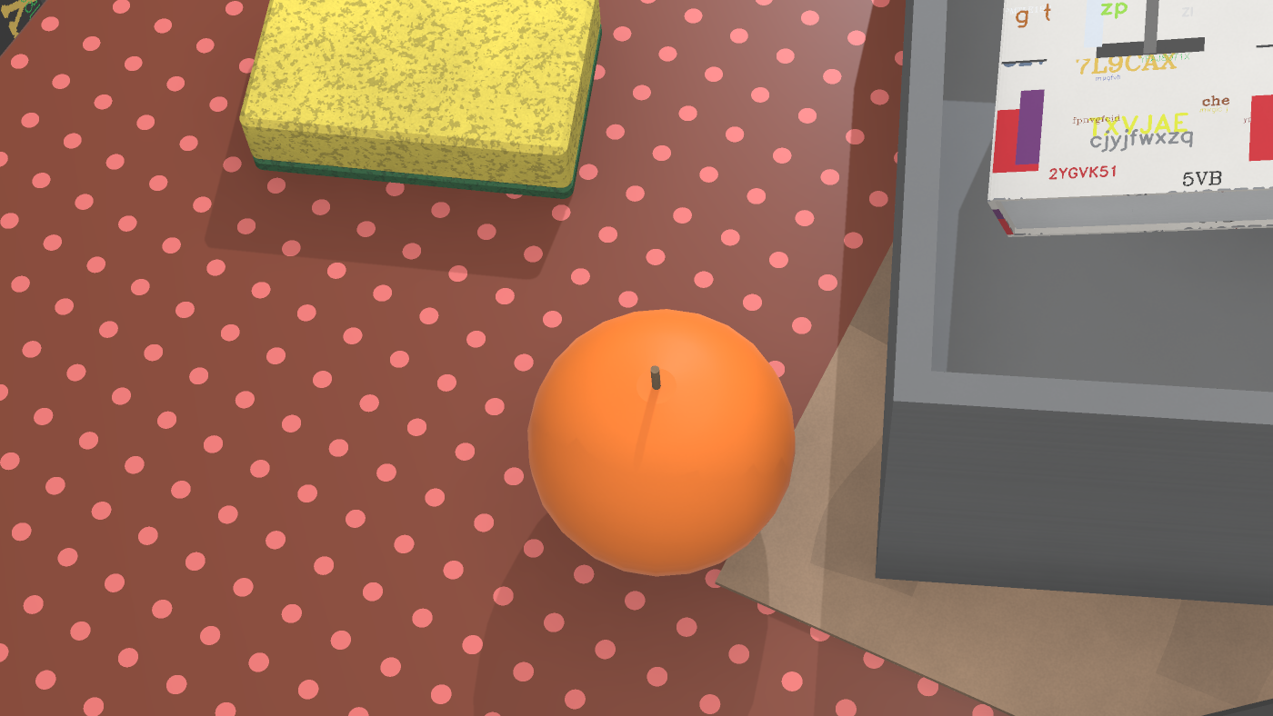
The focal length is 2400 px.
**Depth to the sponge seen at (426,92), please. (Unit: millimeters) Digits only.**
785

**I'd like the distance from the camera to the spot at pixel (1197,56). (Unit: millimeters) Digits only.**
655

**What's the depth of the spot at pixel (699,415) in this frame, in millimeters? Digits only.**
677

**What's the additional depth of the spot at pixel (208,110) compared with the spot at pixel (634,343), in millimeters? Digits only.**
133

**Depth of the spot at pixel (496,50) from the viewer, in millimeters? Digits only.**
792

